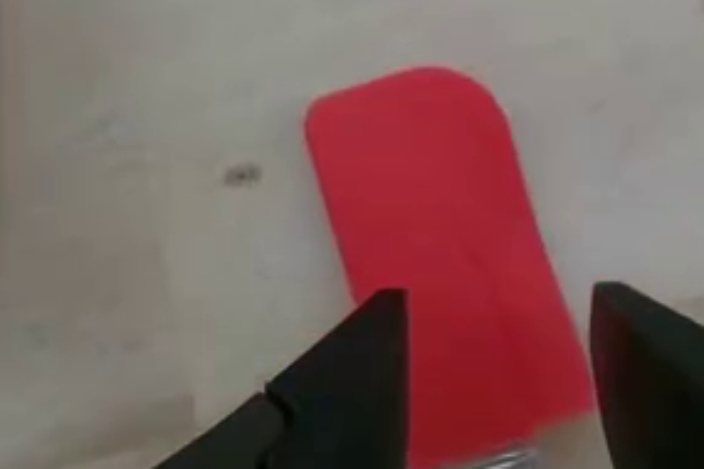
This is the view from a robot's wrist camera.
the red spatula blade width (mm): 31
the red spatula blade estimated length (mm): 64
